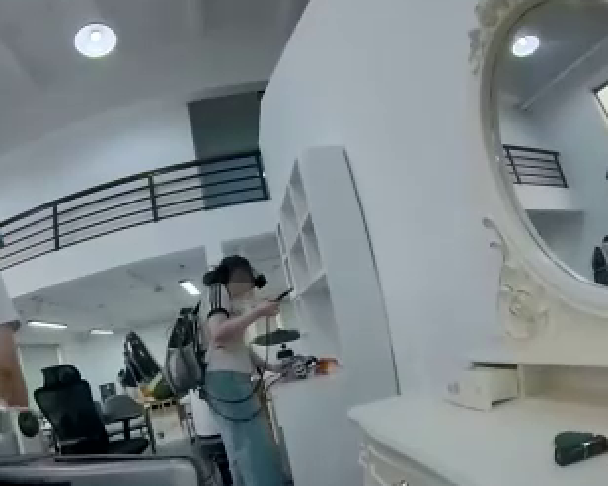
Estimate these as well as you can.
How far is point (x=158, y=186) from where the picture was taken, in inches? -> The camera is separated from point (x=158, y=186) by 149 in.
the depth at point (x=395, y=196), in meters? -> Relative to the camera, point (x=395, y=196) sits at a depth of 1.21 m.
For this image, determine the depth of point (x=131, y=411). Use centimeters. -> Point (x=131, y=411) has a depth from the camera of 194 cm.
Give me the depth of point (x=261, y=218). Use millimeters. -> The camera is separated from point (x=261, y=218) by 3715 mm.
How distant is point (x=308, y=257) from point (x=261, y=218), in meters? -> Measured point to point, point (x=261, y=218) and point (x=308, y=257) are 2.21 m apart.
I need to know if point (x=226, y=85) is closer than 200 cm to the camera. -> no
